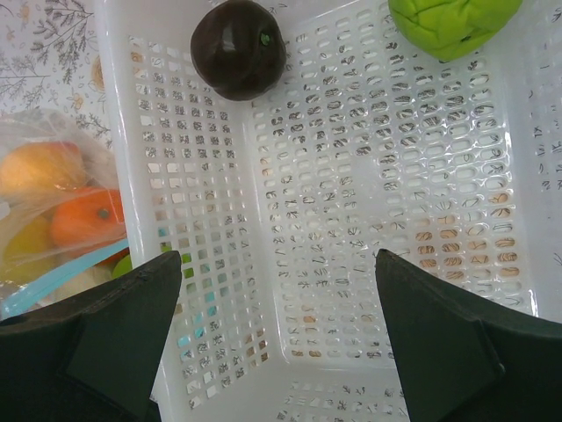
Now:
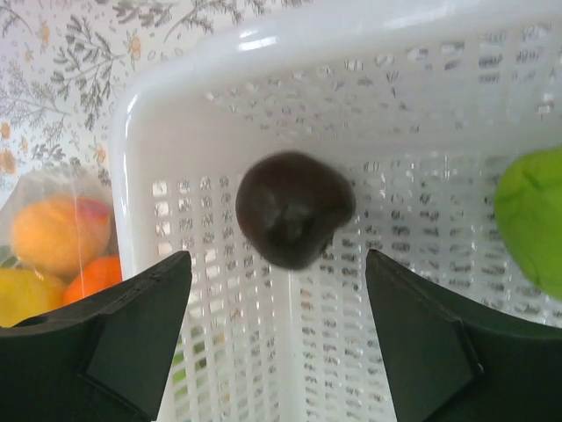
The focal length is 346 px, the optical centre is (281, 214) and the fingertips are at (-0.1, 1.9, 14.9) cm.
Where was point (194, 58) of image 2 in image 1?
out of view
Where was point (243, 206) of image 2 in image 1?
[196, 47]
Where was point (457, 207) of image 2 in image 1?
[365, 47]
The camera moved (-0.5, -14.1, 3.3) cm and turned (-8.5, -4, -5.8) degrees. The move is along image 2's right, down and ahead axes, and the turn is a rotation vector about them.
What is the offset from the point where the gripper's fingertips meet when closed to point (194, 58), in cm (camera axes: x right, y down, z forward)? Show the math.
In image 1: out of view, so can't triangulate
Depth ≈ 13.2 cm
Right of the camera = (x − centre x) × depth ÷ focal length = (194 − 281) × 13.2 ÷ 346 = -3.3 cm
Down from the camera = (y − centre y) × depth ÷ focal length = (58 − 214) × 13.2 ÷ 346 = -6.0 cm
From the fingertips = (right, down, depth) − fingertips = (-3.3, -6.0, 13.2) − (-0.1, 1.9, 14.9) = (-3.2, -7.9, -1.7) cm
Is that point where the fingertips would close? no
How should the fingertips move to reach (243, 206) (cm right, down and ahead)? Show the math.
In image 1: (196, 47)
Lens distortion: small
With the camera's turn undone = (196, 47) rotated by (8.5, 4, 5.8) degrees = (236, -26)
Shift in y = -26 − 206 = -232 px
Pixels from centre = -26 − 214 = -240 px
Depth = (focal length × move down − pixels from centre × move ahead) ÷ shift = (346 × (-14.1) − (-240) × 3.3) ÷ (-232) = (-4878.6 − (-792)) ÷ (-232) = -4086.6 ÷ (-232) = 17.6 cm
Right of the camera = (x − centre x) × depth ÷ focal length = (243 − 281) × 17.6 ÷ 346 = -1.9 cm
Down from the camera = (y − centre y) × depth ÷ focal length = (206 − 214) × 17.6 ÷ 346 = -0.4 cm
From the fingertips = (right, down, depth) − fingertips = (-1.9, -0.4, 17.6) − (-0.1, 1.9, 14.9) = (-1.8, -2.3, 2.7) cm
Is that point where the fingertips would close? no
